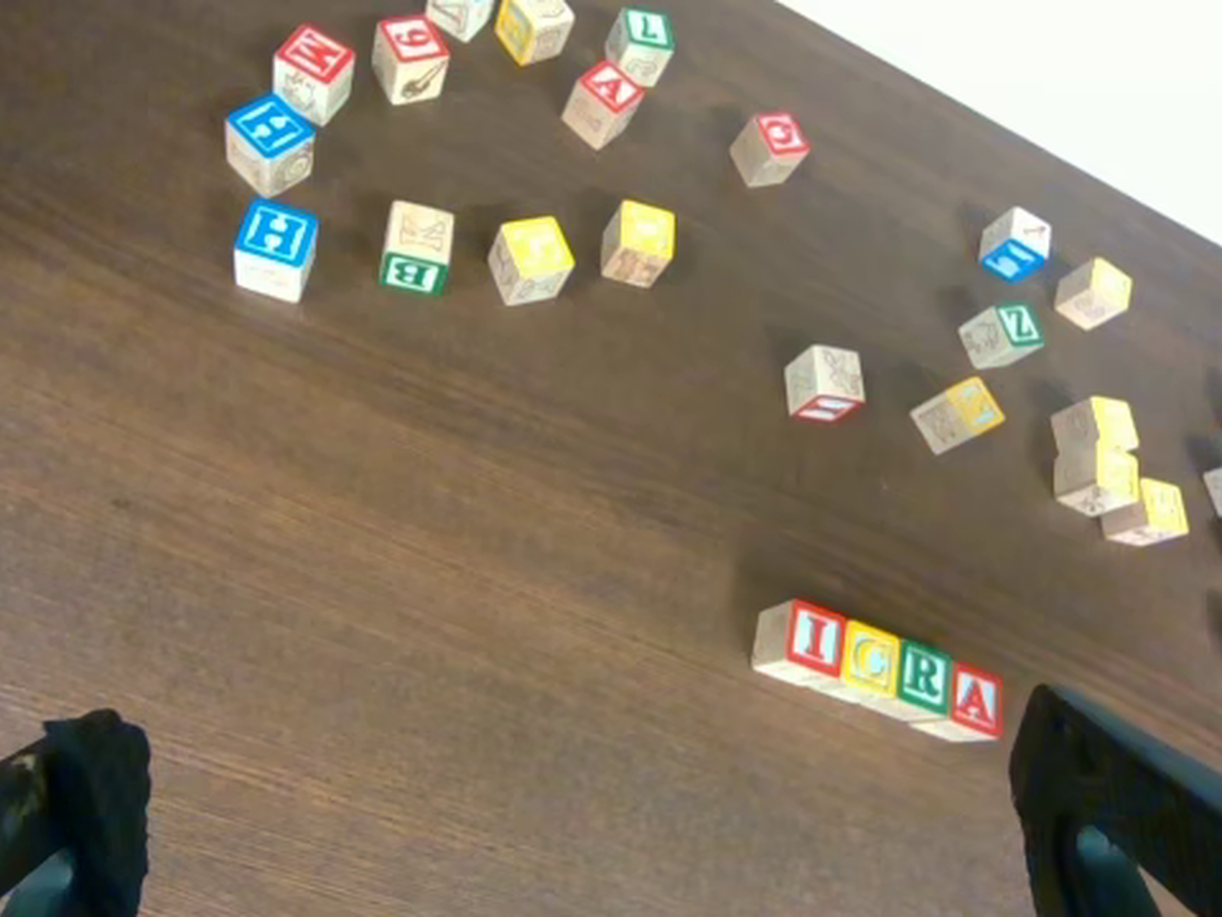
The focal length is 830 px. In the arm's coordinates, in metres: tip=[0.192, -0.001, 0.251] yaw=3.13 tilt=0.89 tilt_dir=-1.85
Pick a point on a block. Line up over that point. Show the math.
Block: at (530, 258)
Spot straight below the gripper: (347, 783)
Error right in the image: about 0.061 m
Error up in the image: about 0.243 m
Image right, in the arm's axes = (cos(yaw), sin(yaw)) = (cos(3.13), sin(3.13)) = (-1.000, 0.012)
Image up, in the arm's axes = (-sin(yaw), cos(yaw)) = (-0.012, -1.000)
Move = error right * image right + error up * image up = 0.061 * (-1.000, 0.012) + 0.243 * (-0.012, -1.000) = (-0.064, -0.242) m
Goal = tip + move = (0.192, -0.001) + (-0.064, -0.242) = (0.128, -0.243) m
Distance to move = sqrt((-0.064)^2 + (-0.242)^2) = 0.250 m
Lined up before moving (within 0.02 m)? 0.250 >= 0.02, so no
